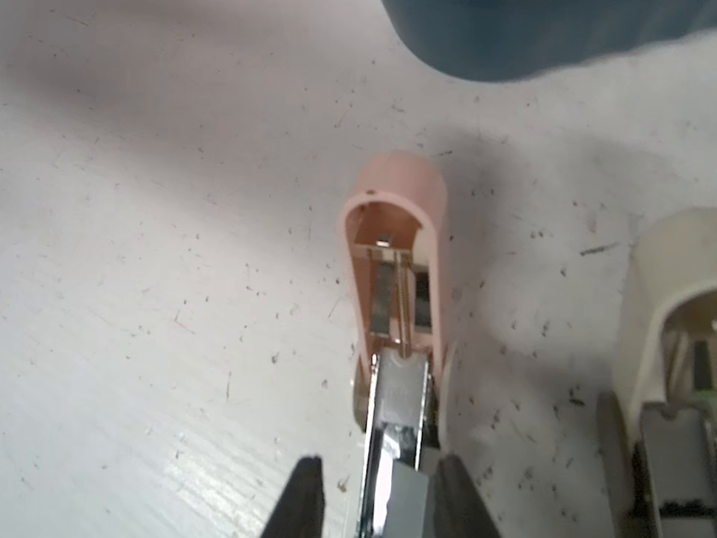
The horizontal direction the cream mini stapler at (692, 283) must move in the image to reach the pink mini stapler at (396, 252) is left.
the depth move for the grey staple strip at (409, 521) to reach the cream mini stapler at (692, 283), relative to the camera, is closer
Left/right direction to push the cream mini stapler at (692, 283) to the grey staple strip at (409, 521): left.
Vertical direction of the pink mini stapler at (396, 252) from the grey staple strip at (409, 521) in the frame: up
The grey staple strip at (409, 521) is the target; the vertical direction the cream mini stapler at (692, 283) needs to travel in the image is down.
